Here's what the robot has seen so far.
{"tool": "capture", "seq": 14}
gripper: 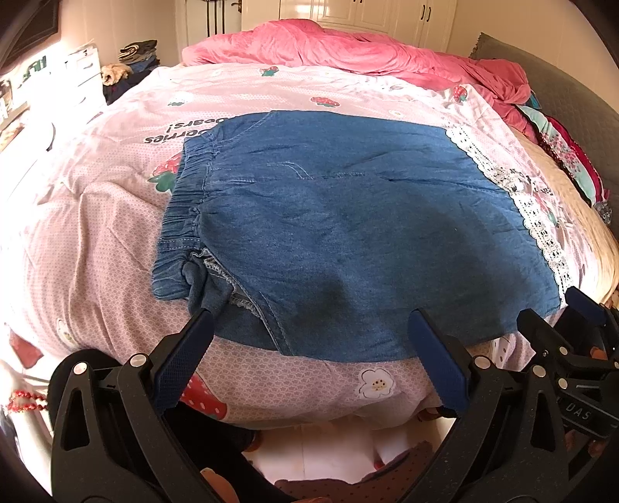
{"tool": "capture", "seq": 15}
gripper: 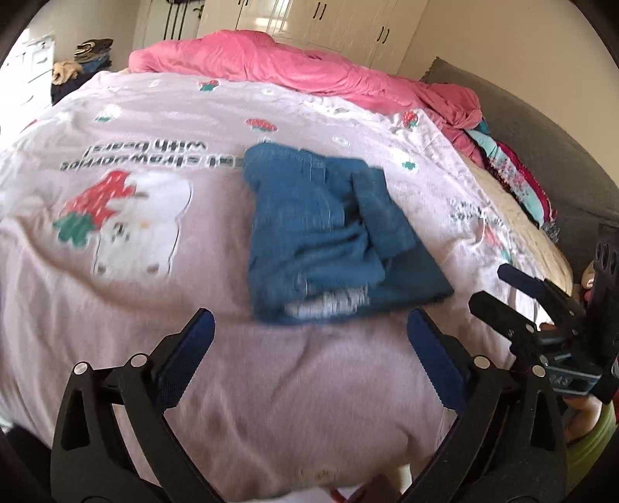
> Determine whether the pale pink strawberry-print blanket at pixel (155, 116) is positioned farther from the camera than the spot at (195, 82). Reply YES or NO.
NO.
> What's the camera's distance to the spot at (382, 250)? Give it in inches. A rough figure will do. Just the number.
8
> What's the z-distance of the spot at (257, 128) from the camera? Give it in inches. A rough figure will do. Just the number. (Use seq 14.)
11
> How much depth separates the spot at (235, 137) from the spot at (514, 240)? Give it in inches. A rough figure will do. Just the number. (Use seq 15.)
4
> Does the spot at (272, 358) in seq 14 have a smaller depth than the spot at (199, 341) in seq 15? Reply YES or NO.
NO.
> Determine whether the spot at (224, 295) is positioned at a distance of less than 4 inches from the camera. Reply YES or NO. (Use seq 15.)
NO.
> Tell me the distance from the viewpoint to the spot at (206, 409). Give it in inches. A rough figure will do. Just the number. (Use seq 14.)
5
